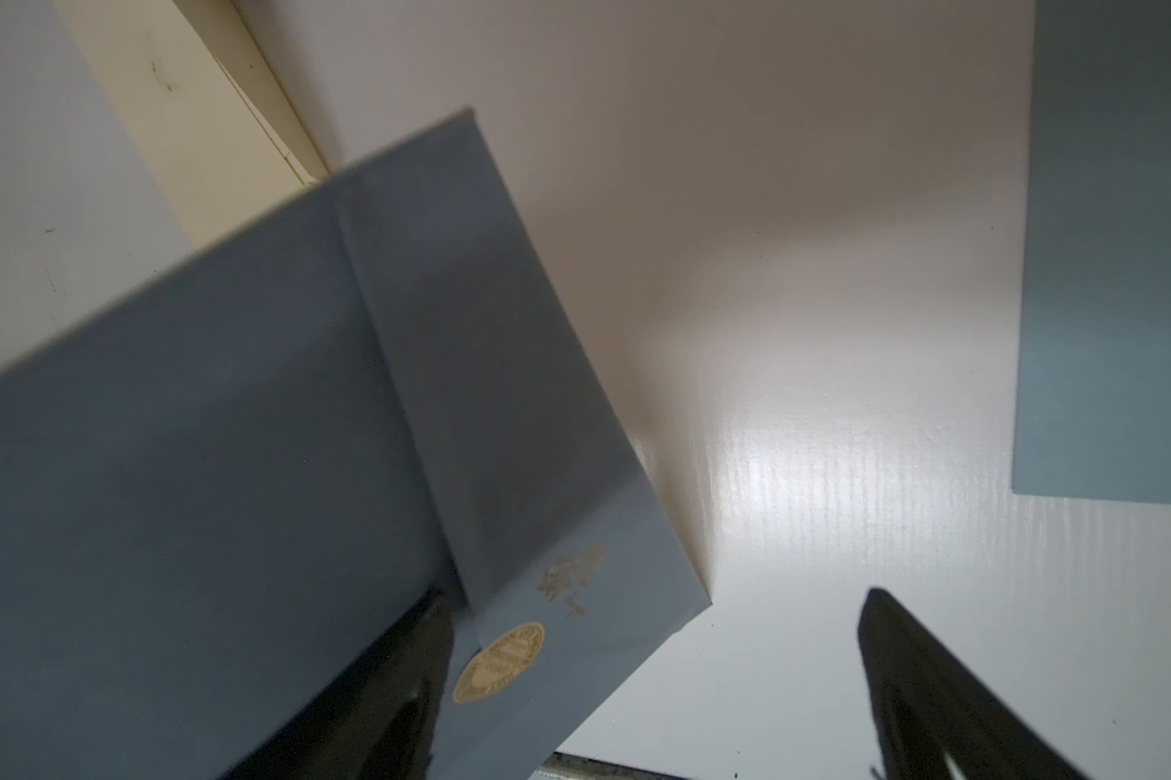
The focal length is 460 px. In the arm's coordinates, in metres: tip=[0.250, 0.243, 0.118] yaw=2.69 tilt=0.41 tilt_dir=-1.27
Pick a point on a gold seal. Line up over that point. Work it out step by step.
Gold seal: at (497, 666)
Spot straight below the gripper: (726, 436)
Offset right in the picture ≈ -0.046 m
Offset up in the picture ≈ -0.031 m
Picture right, in the arm's axes = (cos(yaw), sin(yaw)) = (cos(2.69), sin(2.69)) = (-0.900, 0.436)
Picture up, in the arm's axes = (-sin(yaw), cos(yaw)) = (-0.436, -0.900)
Move = offset right · picture right + offset up · picture up = -0.046 · (-0.900, 0.436) + (-0.031) · (-0.436, -0.900) = (0.055, 0.008) m
Goal = tip + move = (0.250, 0.243) + (0.055, 0.008) = (0.305, 0.251) m
Distance to move = √(0.055² + 0.008²) = 0.056 m
Lined up already (within 0.02 m)? 0.056 ≥ 0.02, so no
